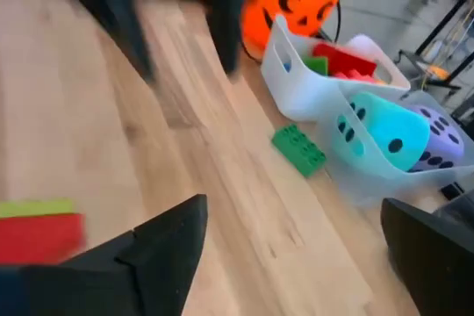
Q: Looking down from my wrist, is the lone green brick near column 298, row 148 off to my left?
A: Nope.
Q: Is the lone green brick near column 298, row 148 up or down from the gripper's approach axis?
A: Down.
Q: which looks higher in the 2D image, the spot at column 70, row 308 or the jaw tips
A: The jaw tips.
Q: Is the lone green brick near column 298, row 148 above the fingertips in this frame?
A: Yep.
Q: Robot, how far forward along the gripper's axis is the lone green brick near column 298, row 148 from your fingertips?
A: 8.7 inches.
